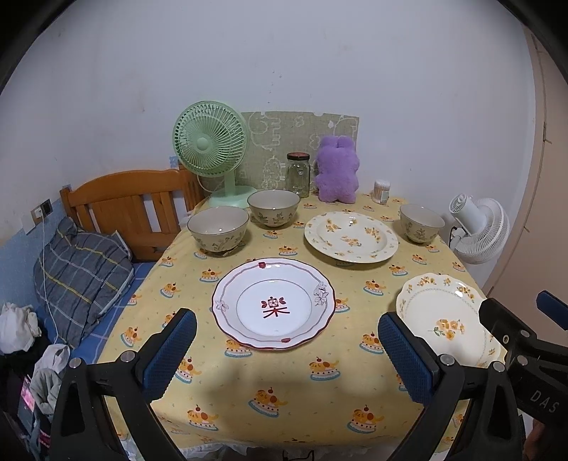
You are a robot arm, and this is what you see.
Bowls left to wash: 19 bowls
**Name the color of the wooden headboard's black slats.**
The slats are brown, not black.

**Determine whether the small cotton-swab tub located at (382, 191) is positioned at a distance of less than 32 cm from the camera.**
No

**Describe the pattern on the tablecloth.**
The tablecloth is printed with repeated small desserts that look like cakes or sundaes on a yellow background.

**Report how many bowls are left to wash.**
There are 19 bowls left to wash.

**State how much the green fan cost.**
I can't tell the fan's price from the photo.

